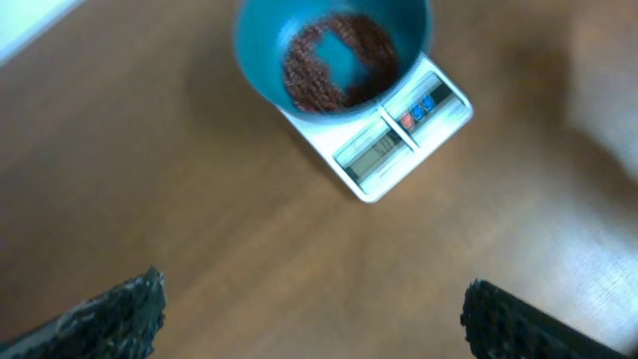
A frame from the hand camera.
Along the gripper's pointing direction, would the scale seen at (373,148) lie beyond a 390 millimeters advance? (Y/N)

N.

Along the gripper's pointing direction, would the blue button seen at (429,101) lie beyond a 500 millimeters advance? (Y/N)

N.

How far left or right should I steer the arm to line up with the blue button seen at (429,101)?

Just about 114 millimeters to the right.

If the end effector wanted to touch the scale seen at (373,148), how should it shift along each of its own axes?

Measured from the fingertips in the tool frame, the scale seen at (373,148) lies 55 millimeters to the right, 45 millimeters down and 245 millimeters forward.

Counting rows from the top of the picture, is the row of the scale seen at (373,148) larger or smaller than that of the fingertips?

The row number is smaller for the scale seen at (373,148).

